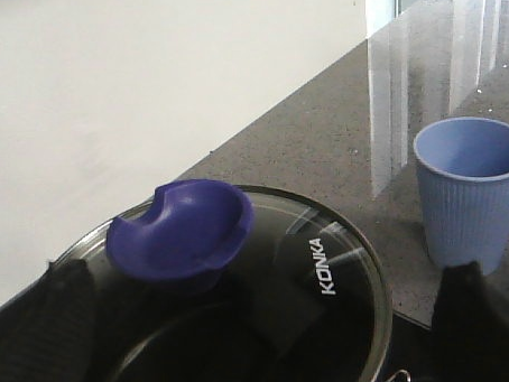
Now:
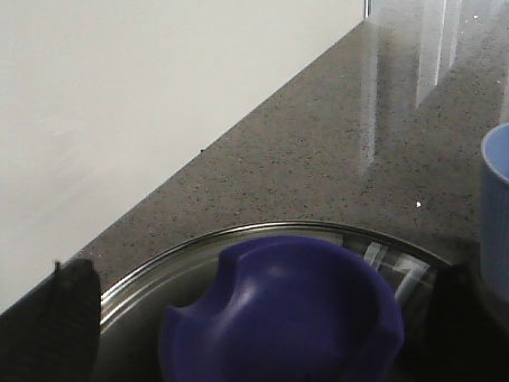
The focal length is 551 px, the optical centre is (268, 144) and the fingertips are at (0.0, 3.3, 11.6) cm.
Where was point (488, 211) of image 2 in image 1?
[421, 193]
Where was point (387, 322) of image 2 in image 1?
[242, 222]
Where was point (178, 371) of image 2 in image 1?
[115, 247]
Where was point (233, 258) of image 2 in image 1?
[163, 191]
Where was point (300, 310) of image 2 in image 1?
[199, 221]
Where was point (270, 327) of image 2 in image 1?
[178, 230]
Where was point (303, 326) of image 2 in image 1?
[197, 230]
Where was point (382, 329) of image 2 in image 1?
[239, 227]
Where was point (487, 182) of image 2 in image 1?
[417, 168]
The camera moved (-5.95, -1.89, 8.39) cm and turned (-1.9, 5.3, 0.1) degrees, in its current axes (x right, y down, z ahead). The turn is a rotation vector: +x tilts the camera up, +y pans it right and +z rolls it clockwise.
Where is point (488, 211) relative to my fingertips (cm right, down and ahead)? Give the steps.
Same point in image 1: (421, 193)
Lens distortion: small
With the camera's turn undone = (421, 193) rotated by (1.9, -5.3, -0.1) degrees = (367, 174)
Parallax in x = 367 - 488 = -121 px
Pixels from centre = 367 - 268 = 99 px
Depth = (focal length * move right - pixels from centre * move ahead) / parallax = (551 * (-5.95) - 99 * 8.39) / (-121) = (-3278.45 - 830.61) / (-121) = -4109.06 / (-121) = 34.0 cm
Right of the camera ~ 13.4 cm
Down from the camera ~ 4.1 cm
From the fingertips = (right, down, depth) - fingertips = (13.4, 4.1, 34.0) - (0.0, 3.3, 11.6) = (13.4, 0.8, 22.4) cm
Would the fingertips close on that exact spot? no
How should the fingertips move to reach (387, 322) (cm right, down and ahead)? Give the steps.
Same point in image 1: (242, 222)
Lens distortion: small
With the camera's turn undone = (242, 222) rotated by (1.9, -5.3, -0.1) degrees = (191, 204)
Parallax in x = 191 - 387 = -196 px
Pixels from centre = 191 - 268 = -77 px
Depth = (focal length * move right - pixels from centre * move ahead) / parallax = (551 * (-5.95) - (-77) * 8.39) / (-196) = (-3278.45 - (-646.03)) / (-196) = -2632.42 / (-196) = 13.4 cm
Right of the camera = (x - centre x) * depth / focal length = (387 - 268) * 13.4 / 551 = 2.9 cm
Down from the camera = (y - centre y) * depth / focal length = (322 - 144) * 13.4 / 551 = 4.3 cm
From the fingertips = (right, down, depth) - fingertips = (2.9, 4.3, 13.4) - (0.0, 3.3, 11.6) = (2.9, 1.0, 1.8) cm
Would the fingertips close on that exact spot? maybe
